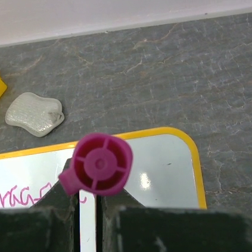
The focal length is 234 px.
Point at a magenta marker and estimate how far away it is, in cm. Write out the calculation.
Location: (99, 164)
Opposite edges: (95, 194), (96, 133)
Size in the image = √((96 − 95)² + (194 − 133)²) = 61 px
True size ≈ 1.7 cm
Depth = focal length × true size ÷ size in the image = 234 × 1.7 ÷ 61 = 6.5 cm
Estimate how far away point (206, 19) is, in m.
0.47
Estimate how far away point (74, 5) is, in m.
0.57
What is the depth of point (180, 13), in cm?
50.7
